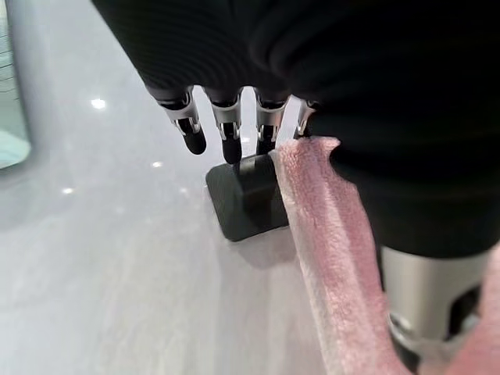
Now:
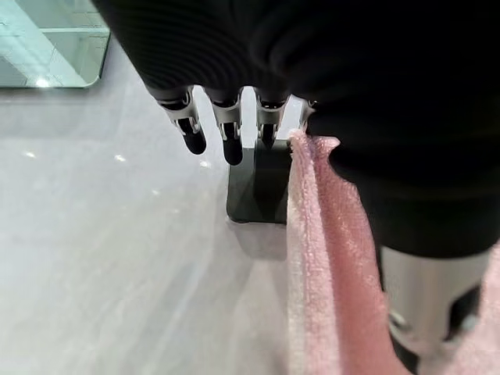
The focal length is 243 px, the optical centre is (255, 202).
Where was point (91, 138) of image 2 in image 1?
[51, 213]
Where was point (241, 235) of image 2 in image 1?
[245, 252]
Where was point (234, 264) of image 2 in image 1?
[250, 282]
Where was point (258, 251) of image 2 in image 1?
[266, 261]
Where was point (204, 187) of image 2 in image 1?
[191, 220]
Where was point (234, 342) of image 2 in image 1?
[278, 351]
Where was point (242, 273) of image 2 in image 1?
[260, 287]
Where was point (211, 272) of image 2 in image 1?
[231, 298]
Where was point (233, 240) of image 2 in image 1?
[239, 260]
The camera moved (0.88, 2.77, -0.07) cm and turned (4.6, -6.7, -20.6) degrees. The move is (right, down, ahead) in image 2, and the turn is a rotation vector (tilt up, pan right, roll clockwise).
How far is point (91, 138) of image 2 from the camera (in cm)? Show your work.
Match in image 1: (51, 213)
Lens distortion: small
With the camera's turn undone = (51, 213) rotated by (-4.6, 6.7, 20.6) degrees = (100, 169)
Shift in y = 169 - 138 = 31 px
Pixels from centre = 169 - 202 = -33 px
Depth = (focal length * move down - pixels from centre * move ahead) / shift = (243 * 2.77 - (-33) * (-0.07)) / 31 = (673.11 - 2.31) / 31 = 670.8 / 31 = 21.6 cm
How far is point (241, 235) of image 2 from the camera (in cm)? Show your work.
Match in image 1: (245, 252)
Lens distortion: small
With the camera's turn undone = (245, 252) rotated by (-4.6, 6.7, 20.6) degrees = (252, 270)
Shift in y = 270 - 235 = 35 px
Pixels from centre = 270 - 202 = 68 px
Depth = (focal length * move down - pixels from centre * move ahead) / shift = (243 * 2.77 - 68 * (-0.07)) / 35 = (673.11 - (-4.76)) / 35 = 677.87 / 35 = 19.4 cm
